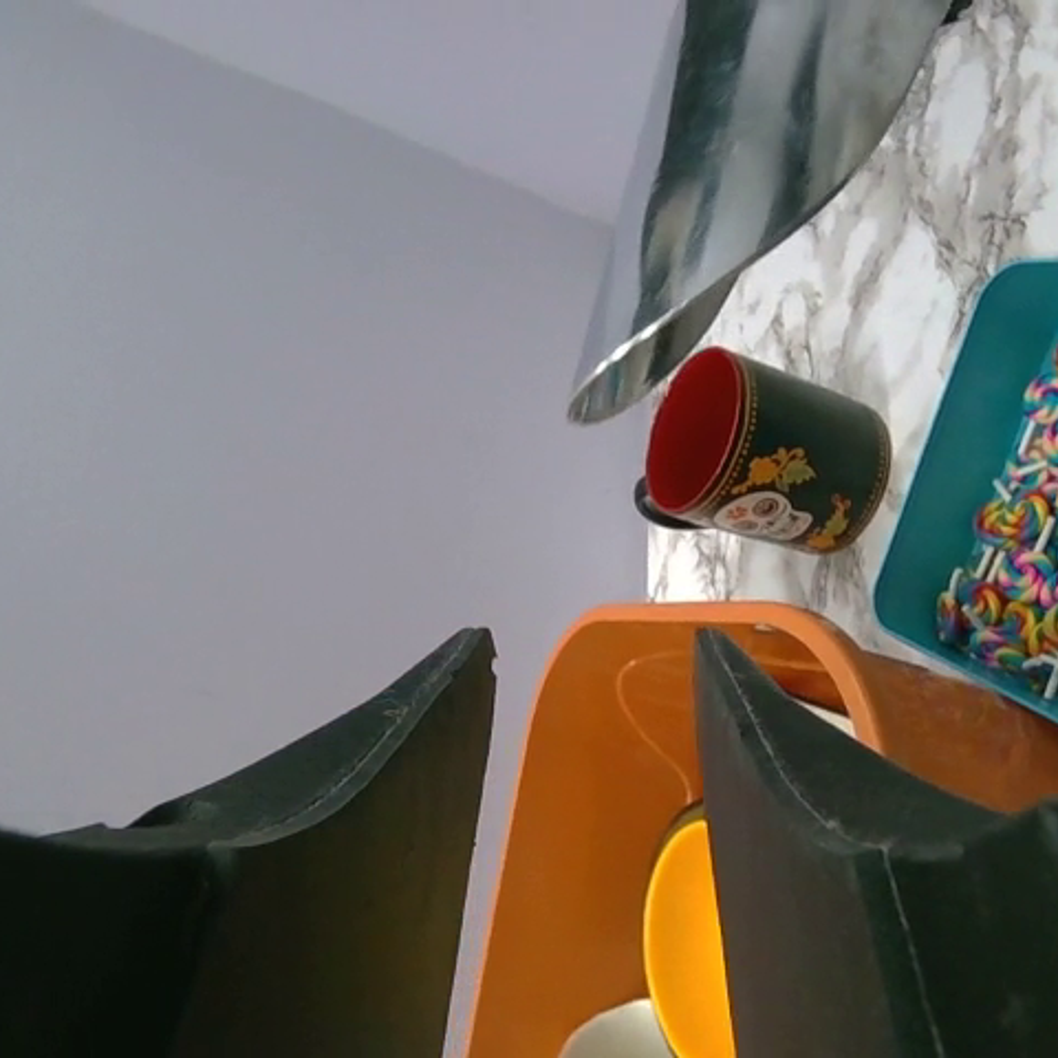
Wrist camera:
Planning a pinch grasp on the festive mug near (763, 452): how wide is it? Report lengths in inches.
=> 3.8
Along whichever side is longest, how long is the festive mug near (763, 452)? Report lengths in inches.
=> 5.9
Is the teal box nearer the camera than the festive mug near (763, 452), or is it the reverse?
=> teal box
